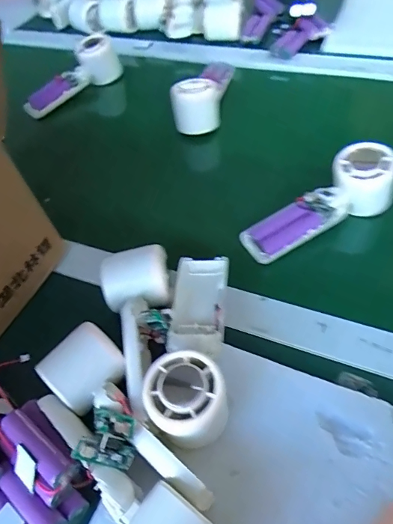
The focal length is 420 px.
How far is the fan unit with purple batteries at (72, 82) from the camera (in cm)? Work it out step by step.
Edges: (23, 104), (118, 57)
Actual size ~ 16.7 cm
Apparent size = sqrt((118 - 23)**2 + (104 - 57)**2) = 106 px
Distance = focal length * actual size / apparent size = 420 * 16.7 / 106 = 66.2 cm
